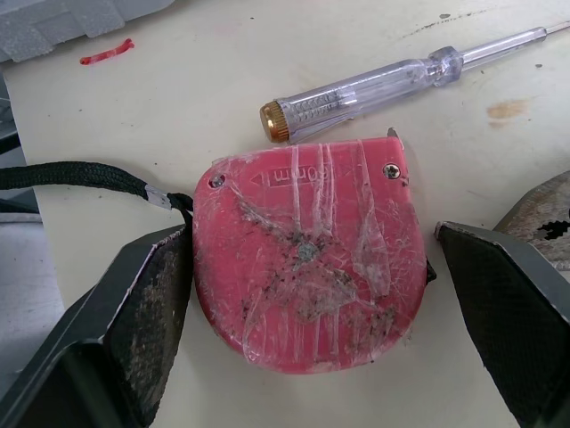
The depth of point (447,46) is 12.1 cm.
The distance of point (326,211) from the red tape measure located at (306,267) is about 1.5 cm.
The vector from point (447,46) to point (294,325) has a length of 10.8 cm.
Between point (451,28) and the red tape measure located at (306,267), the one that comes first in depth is the red tape measure located at (306,267).
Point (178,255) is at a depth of 8.6 cm.
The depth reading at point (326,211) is 8.7 cm.
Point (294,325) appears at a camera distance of 7.9 cm.
